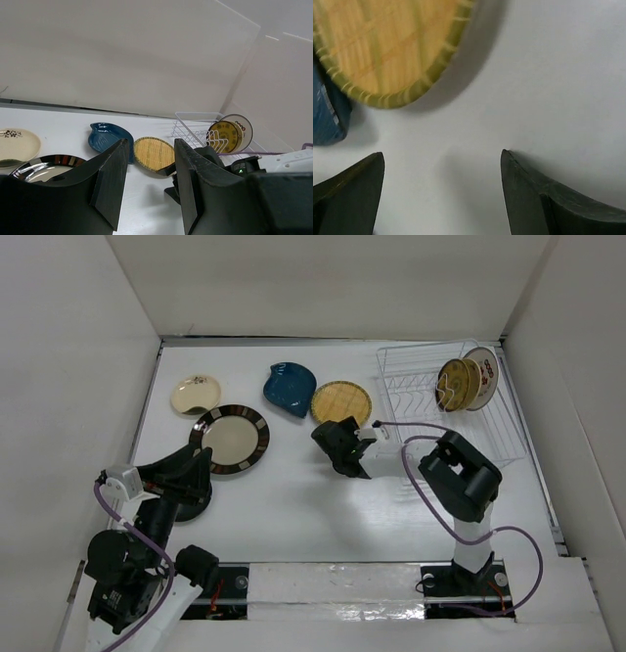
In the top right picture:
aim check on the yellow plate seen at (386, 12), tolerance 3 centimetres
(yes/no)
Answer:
No.
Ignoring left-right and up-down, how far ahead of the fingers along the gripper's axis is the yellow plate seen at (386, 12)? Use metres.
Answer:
About 0.094 metres.
